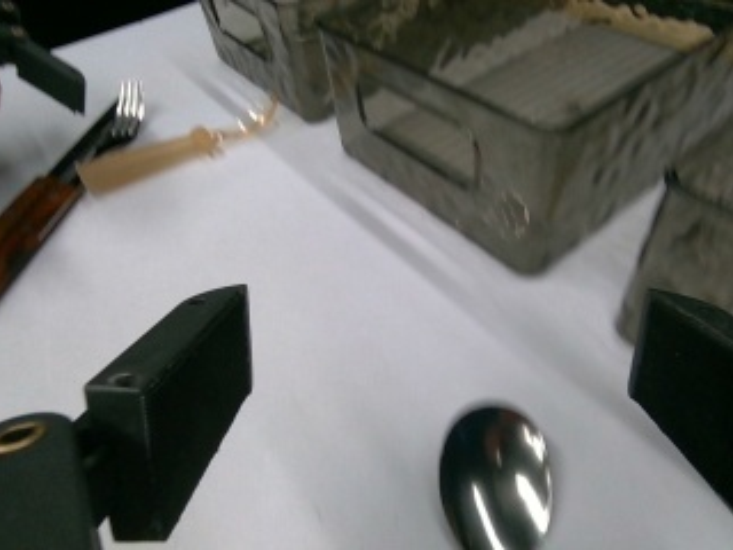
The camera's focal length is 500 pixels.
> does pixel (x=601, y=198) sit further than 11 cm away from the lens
Yep
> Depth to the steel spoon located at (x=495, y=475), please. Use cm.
Somewhere near 15 cm.
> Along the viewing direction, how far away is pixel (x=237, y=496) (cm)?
It's roughly 17 cm from the lens.
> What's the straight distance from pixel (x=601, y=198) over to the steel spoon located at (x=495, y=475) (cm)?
It's about 13 cm.
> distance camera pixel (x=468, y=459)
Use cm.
The camera is 16 cm from pixel (x=468, y=459).
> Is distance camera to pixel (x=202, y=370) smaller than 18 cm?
Yep
